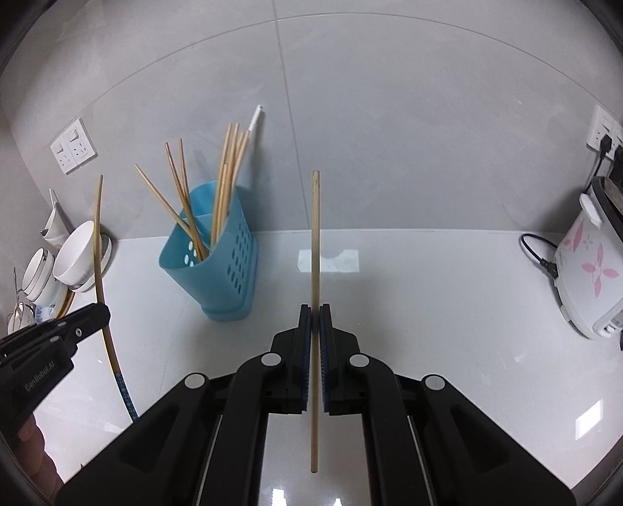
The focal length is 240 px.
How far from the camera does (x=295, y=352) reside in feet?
0.281

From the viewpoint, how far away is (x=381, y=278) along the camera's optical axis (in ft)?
1.143

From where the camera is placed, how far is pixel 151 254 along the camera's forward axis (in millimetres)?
441

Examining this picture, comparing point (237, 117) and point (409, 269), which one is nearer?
point (237, 117)

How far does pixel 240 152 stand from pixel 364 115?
15.6 cm

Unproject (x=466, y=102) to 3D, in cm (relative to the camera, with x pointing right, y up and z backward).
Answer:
(19.3, 19.0, -21.5)

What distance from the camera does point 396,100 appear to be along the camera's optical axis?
236mm

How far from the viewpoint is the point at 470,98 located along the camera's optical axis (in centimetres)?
20.8

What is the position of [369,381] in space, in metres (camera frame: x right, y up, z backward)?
(0.018, -0.040, -0.067)

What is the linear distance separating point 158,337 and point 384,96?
0.469 metres

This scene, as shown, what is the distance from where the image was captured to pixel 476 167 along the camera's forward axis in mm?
284

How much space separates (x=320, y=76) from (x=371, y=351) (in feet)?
1.108

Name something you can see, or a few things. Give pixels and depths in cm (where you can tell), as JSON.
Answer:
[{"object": "pale wooden chopstick", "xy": [315, 248]}, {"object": "holder", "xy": [220, 268], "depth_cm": 26.1}, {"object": "white counter", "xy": [429, 311], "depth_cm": 30.4}]

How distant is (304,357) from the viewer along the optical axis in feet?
0.279

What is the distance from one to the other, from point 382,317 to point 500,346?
0.189 meters

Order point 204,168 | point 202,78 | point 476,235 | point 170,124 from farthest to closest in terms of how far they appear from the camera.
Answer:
point 476,235
point 204,168
point 170,124
point 202,78

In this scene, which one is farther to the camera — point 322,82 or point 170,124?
point 170,124

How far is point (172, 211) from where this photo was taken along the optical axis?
0.931ft
